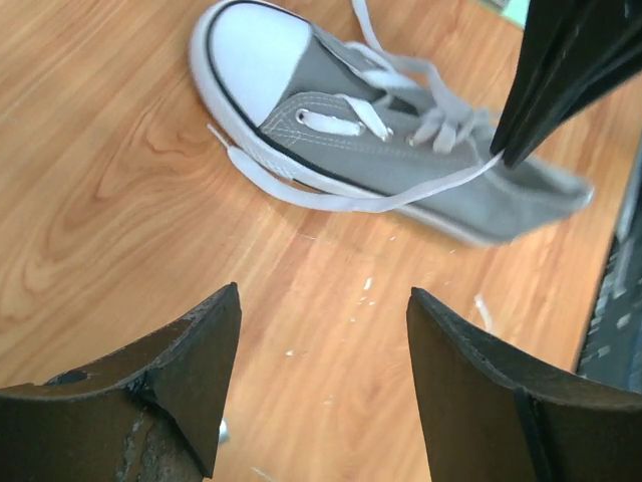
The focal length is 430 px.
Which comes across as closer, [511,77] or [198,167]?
[198,167]

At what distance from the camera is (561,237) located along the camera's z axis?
0.39 metres

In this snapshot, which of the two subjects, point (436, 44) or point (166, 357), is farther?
point (436, 44)

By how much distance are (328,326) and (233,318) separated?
0.490 feet

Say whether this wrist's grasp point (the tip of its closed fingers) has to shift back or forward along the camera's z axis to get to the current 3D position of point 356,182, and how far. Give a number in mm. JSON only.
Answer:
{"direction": "forward", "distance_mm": 108}

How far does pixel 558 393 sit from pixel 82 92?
0.26m

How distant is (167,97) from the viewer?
254 mm

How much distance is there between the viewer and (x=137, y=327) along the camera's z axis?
23.1cm

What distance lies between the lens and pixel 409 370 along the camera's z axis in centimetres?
29.8

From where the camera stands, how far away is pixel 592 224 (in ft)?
1.33

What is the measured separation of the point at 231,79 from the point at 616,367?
1.351 feet

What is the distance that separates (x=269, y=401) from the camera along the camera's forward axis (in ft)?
0.83

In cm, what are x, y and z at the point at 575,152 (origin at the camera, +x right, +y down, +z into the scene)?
(24.4, -8.5, 41.1)

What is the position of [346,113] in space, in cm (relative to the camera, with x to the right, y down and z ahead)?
(1.4, -7.1, 24.3)

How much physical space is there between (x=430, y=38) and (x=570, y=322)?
0.888 feet

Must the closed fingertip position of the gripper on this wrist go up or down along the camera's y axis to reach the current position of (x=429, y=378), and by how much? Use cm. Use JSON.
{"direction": "down", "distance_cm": 1.8}

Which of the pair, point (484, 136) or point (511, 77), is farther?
point (511, 77)

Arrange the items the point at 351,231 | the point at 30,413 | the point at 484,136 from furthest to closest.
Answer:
1. the point at 351,231
2. the point at 484,136
3. the point at 30,413

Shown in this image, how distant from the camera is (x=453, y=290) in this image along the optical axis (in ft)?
1.06

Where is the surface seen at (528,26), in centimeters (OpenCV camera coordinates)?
(7.8, -8.0, 16.1)

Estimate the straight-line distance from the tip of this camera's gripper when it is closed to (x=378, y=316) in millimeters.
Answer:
153

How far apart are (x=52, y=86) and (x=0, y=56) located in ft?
0.09

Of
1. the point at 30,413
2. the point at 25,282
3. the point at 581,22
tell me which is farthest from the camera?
the point at 25,282

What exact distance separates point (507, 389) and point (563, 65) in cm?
13.9

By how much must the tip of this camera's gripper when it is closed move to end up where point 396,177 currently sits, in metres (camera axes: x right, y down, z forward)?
(0.043, -0.056, 0.103)

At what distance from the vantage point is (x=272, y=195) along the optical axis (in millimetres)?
273

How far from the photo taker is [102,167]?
0.23 metres
